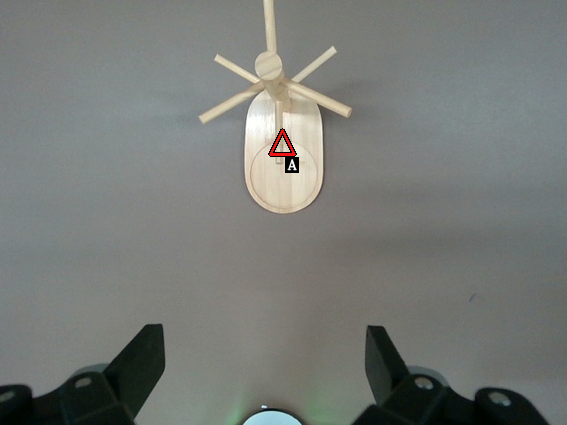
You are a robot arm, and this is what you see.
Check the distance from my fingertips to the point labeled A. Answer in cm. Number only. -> 35.3
